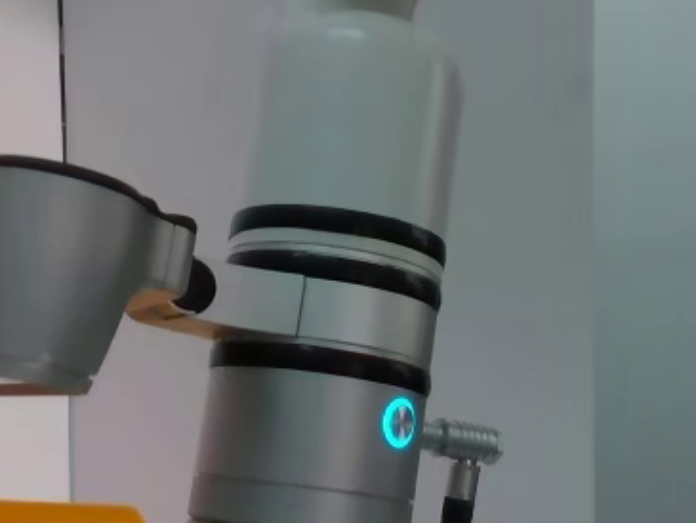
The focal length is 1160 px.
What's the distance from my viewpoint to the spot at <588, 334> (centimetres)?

83.7 centimeters

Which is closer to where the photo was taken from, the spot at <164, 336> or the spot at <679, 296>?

The spot at <164, 336>

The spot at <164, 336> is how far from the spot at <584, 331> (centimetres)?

31.4 centimeters

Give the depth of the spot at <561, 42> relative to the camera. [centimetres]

84.3 centimeters

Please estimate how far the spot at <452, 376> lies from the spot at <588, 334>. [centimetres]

10.3 centimeters

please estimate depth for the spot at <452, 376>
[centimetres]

84.9 centimeters

